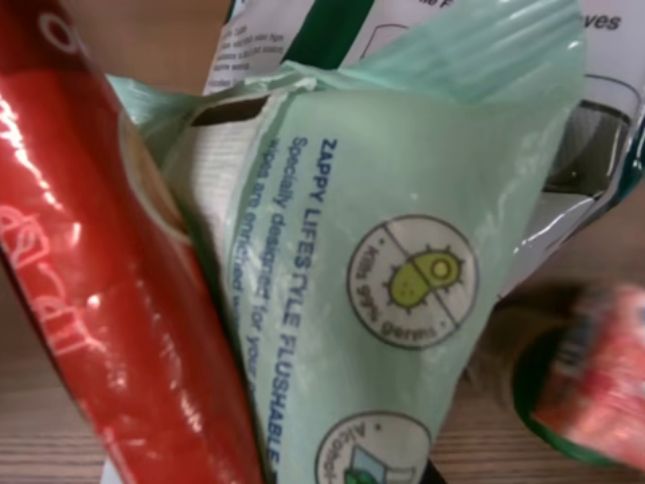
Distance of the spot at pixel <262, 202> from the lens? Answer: Around 7.1 cm.
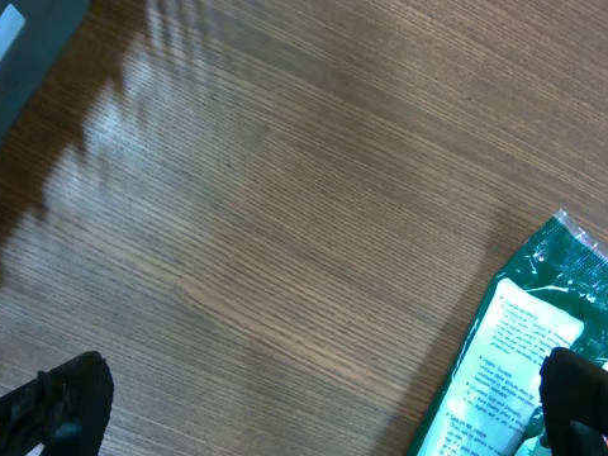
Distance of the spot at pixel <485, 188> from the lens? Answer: Around 23.3 cm.
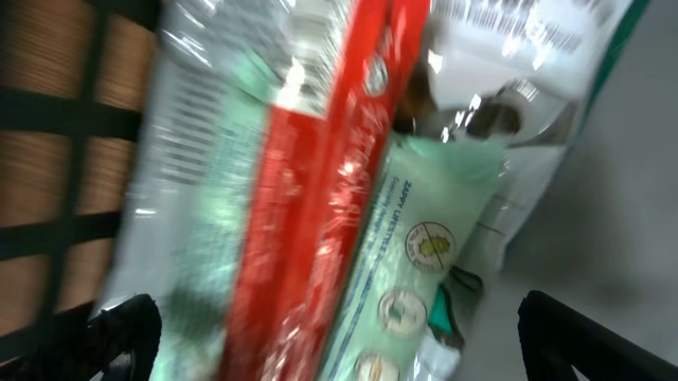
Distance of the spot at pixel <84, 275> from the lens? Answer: Around 11.5 cm.
